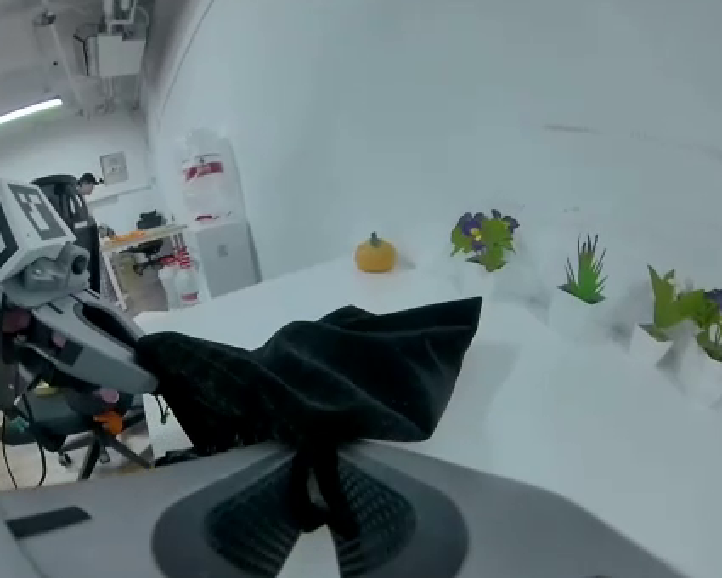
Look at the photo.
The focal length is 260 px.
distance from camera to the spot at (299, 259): 103 centimeters
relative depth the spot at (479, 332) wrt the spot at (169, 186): -239 centimeters
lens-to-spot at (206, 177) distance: 111 centimeters
